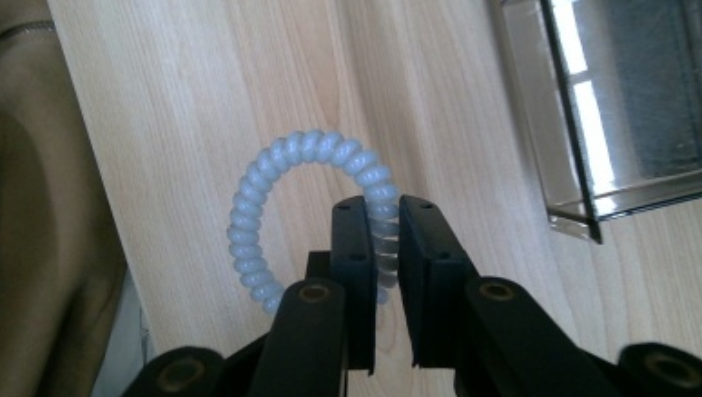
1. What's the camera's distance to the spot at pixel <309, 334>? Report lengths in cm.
I'd estimate 6.1 cm.
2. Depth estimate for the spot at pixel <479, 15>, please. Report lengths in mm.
196 mm from the camera.
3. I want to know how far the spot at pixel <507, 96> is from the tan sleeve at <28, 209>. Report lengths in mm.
Straight line: 256 mm.
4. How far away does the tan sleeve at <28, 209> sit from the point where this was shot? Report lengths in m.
About 0.206 m.
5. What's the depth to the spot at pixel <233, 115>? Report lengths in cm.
Estimated at 19.7 cm.
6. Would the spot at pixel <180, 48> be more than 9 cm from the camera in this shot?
yes
